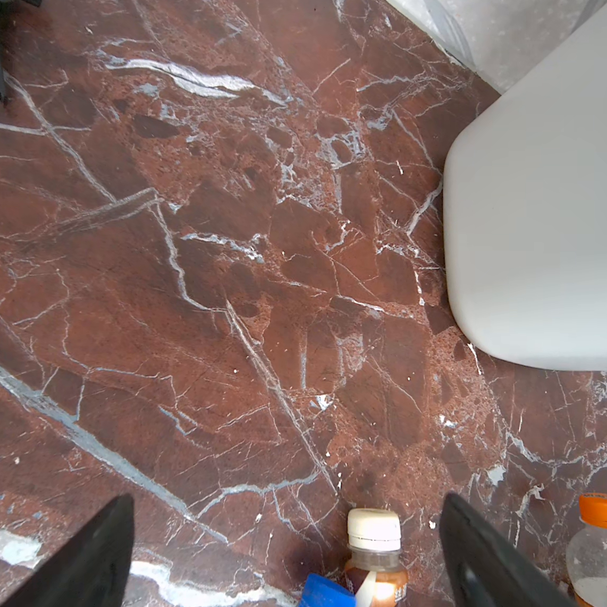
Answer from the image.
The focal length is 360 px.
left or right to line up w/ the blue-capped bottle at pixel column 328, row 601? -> right
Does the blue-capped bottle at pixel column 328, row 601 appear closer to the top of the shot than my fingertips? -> no
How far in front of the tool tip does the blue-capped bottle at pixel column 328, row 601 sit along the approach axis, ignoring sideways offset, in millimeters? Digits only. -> 46
